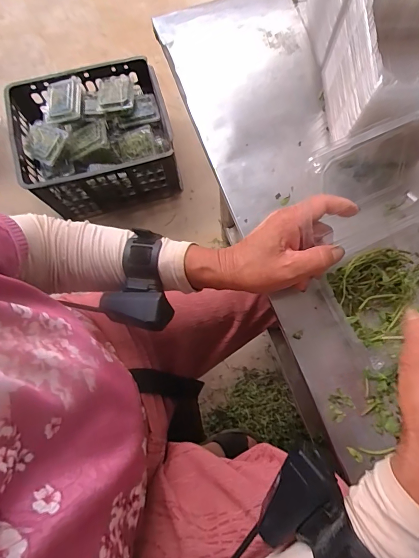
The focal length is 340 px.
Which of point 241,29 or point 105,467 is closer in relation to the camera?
point 105,467

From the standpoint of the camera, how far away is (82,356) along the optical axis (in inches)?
11.64

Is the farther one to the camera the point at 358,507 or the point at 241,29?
the point at 241,29

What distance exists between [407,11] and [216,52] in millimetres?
220

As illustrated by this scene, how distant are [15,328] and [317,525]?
0.812ft

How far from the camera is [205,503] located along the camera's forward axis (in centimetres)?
34.6

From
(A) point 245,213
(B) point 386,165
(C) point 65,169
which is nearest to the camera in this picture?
(B) point 386,165

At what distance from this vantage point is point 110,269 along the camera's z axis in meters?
0.353

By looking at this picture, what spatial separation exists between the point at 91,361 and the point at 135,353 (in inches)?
5.89

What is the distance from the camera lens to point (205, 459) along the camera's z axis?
0.374 metres

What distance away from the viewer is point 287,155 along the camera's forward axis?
15.07 inches

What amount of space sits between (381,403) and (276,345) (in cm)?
63.0

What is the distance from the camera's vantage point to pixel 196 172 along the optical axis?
1.251 meters

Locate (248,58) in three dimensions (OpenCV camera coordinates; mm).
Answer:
(50, -279, 411)

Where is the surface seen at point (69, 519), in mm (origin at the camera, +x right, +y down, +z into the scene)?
(-86, 149, 228)

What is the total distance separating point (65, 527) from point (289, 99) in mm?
448

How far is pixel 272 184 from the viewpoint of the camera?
1.247 ft

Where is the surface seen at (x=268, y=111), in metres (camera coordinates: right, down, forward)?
(0.071, -0.202, 0.393)

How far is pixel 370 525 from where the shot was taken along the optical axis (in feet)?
0.678

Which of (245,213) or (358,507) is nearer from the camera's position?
(358,507)

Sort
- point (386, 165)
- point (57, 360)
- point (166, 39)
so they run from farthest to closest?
point (166, 39) → point (386, 165) → point (57, 360)

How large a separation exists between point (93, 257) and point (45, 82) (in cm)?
102.8

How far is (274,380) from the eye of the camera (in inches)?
42.53
